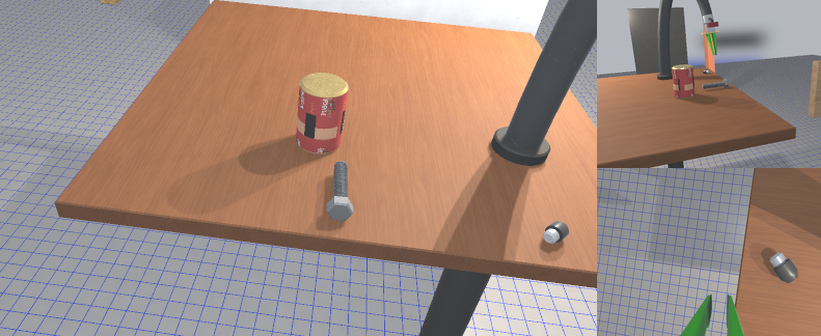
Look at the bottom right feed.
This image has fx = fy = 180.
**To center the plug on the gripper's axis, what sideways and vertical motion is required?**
2.7 inches to the right; 0.4 inches up

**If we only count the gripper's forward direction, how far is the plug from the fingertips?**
2.6 inches

